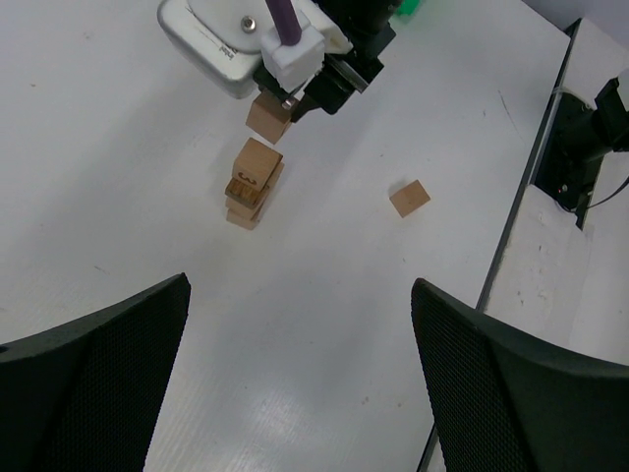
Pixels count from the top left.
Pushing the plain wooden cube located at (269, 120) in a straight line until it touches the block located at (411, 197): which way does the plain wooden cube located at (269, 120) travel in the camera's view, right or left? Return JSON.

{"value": "right"}

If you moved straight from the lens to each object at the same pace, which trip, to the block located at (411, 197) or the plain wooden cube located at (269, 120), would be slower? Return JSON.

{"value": "the block"}

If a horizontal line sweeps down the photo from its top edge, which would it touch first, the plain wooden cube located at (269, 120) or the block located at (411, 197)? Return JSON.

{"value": "the plain wooden cube"}

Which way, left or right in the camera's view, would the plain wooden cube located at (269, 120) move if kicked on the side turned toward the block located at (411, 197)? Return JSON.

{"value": "left"}

